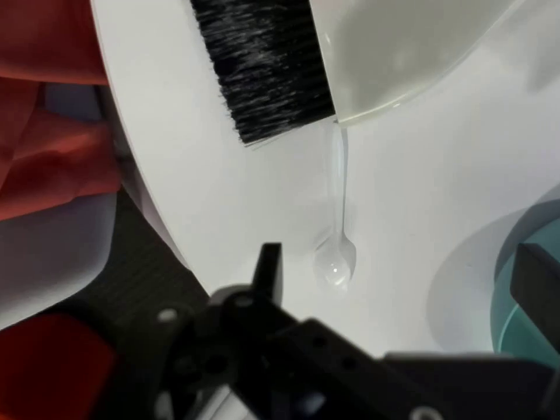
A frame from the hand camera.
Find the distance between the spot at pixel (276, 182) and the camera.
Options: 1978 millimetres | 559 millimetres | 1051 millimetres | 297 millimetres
297 millimetres
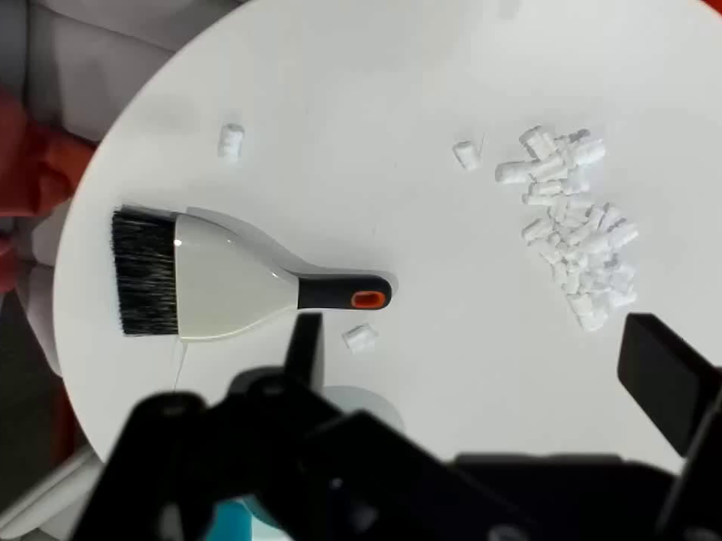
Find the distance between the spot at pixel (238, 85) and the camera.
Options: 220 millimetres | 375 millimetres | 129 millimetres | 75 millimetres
375 millimetres
